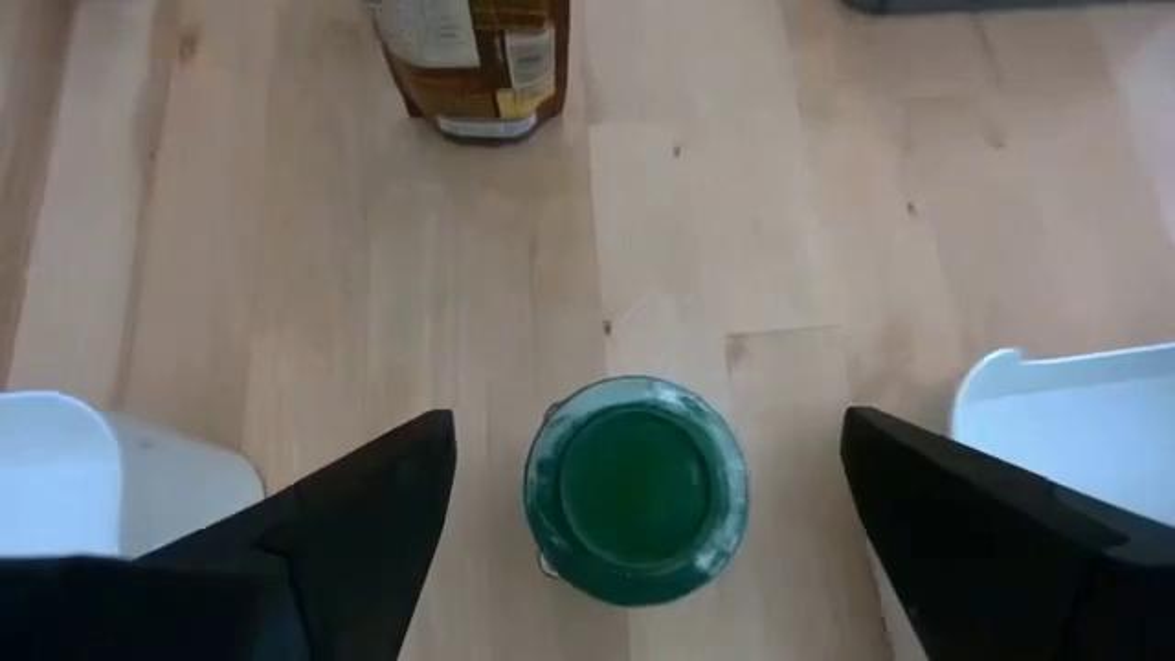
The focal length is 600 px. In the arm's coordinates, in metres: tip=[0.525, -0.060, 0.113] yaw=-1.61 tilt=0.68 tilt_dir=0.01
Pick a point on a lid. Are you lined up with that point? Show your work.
Lid: at (636, 487)
Spot straight below the gripper: (648, 440)
Error right in the image ≈ -0.003 m
Error up in the image ≈ -0.009 m
Image right, in the arm's axes = (cos(yaw), sin(yaw)) = (cos(-1.61), sin(-1.61)) = (-0.039, -0.999)
Image up, in the arm's axes = (-sin(yaw), cos(yaw)) = (0.999, -0.039)
Move = error right × image right + error up × image up = -0.003 × (-0.039, -0.999) + (-0.009) × (0.999, -0.039) = (-0.009, 0.003) m
Goal = tip + move = (0.525, -0.060) + (-0.009, 0.003) = (0.516, -0.057) m
Length of the move = √((-0.009)² + 0.003²) = 0.009 m
Lined up (within 0.02 m)? 0.009 < 0.02, so yes
